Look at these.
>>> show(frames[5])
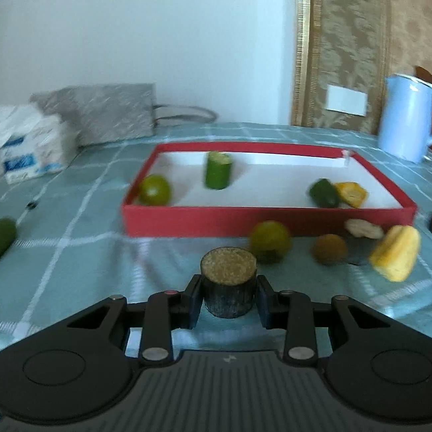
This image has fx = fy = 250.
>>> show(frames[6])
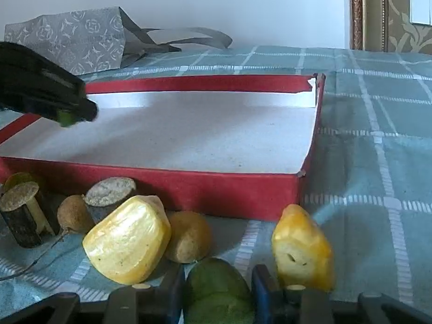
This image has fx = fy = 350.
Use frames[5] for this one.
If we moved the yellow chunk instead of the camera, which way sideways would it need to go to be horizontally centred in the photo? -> left
